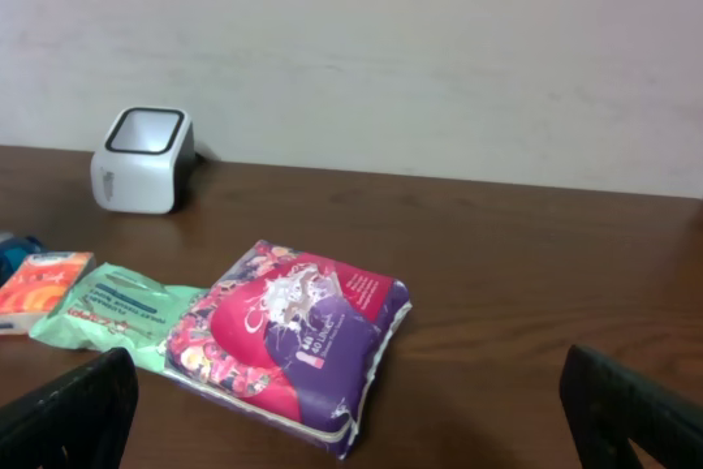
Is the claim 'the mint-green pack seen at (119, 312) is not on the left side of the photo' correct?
No
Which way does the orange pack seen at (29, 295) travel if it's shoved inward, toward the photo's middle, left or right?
Right
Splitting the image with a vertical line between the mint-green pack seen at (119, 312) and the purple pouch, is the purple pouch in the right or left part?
Right
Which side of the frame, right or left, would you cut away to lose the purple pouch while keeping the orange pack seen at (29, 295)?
Right
